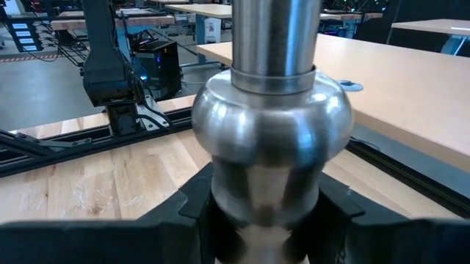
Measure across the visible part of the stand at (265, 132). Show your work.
Real size ≈ 4.2 cm
Opposite edges: (194, 132), (350, 132)
Apparent size = 350 − 194 = 156 px
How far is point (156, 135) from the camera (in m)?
0.50
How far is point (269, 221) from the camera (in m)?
0.07
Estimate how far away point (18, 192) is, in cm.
36.5
